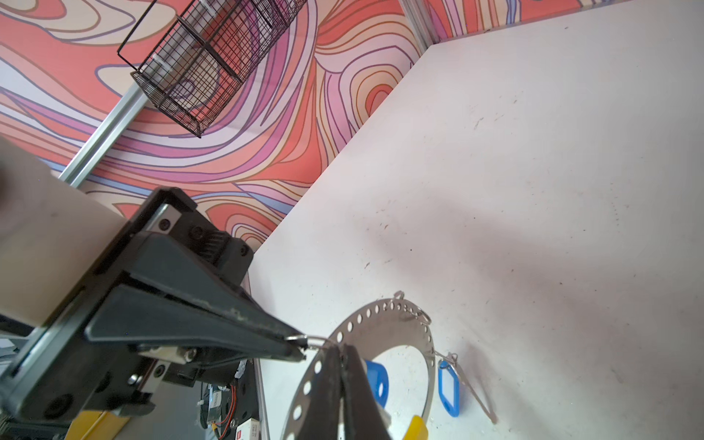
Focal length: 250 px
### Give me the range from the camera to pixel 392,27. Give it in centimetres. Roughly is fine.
62

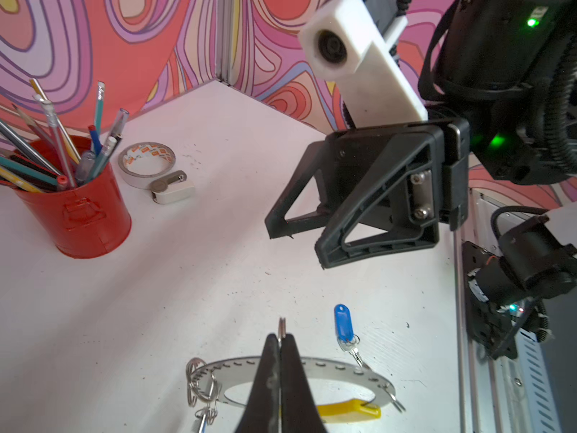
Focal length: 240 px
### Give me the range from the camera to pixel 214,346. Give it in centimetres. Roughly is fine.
29

